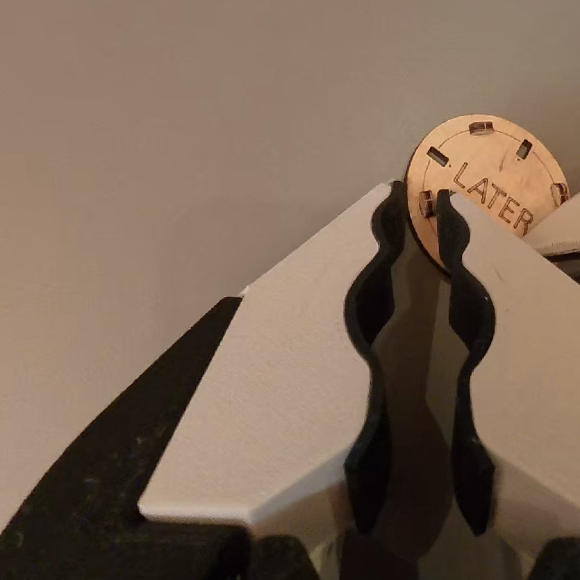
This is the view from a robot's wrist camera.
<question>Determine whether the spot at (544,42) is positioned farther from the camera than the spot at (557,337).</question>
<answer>yep</answer>
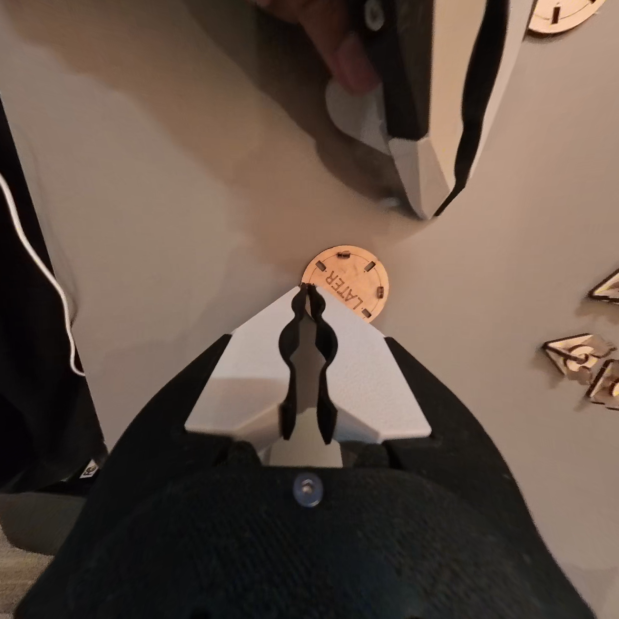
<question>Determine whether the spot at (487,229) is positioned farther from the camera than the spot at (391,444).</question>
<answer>yep</answer>
